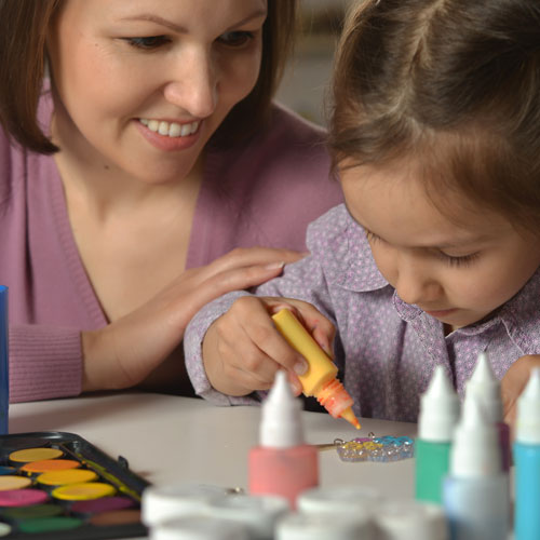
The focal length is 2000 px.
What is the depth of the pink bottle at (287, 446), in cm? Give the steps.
Edges: (282, 371), (282, 498)
True size ≈ 5.6 cm
Apparent size = 498 − 371 = 127 px
Depth = focal length × true size / apparent size = 2000 × 5.6 / 127 = 88.2 cm
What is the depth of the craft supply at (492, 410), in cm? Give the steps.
Edges: (482, 353), (507, 472)
True size ≈ 5.6 cm
Apparent size = √((507 − 482)² + (472 − 353)²) = 122 px
Depth = focal length × true size / apparent size = 2000 × 5.6 / 122 = 91.8 cm
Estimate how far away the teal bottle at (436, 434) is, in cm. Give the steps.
Edges: (442, 365), (424, 502)
True size ≈ 6.2 cm
Apparent size = √((442 − 424)² + (502 − 365)²) = 138 px
Depth = focal length × true size / apparent size = 2000 × 6.2 / 138 = 89.9 cm
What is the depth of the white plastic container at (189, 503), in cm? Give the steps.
Edges: (141, 515), (227, 492)
True size ≈ 3.8 cm
Apparent size = √((227 − 141)² + (515 − 492)²) = 89 px
Depth = focal length × true size / apparent size = 2000 × 3.8 / 89 = 85.4 cm
